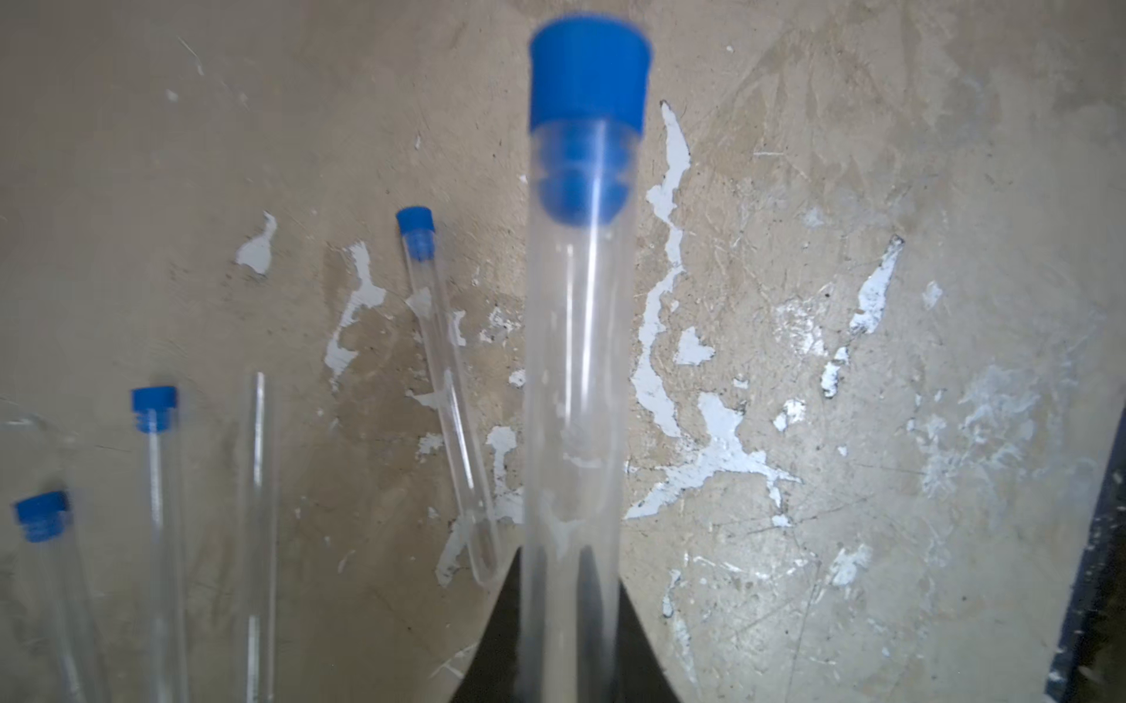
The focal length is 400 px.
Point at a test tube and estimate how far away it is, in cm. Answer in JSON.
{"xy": [428, 301], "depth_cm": 19.1}
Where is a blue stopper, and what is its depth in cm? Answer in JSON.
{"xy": [158, 396], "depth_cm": 19.7}
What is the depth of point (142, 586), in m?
0.199
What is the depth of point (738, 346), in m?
0.169
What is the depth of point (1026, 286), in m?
0.155
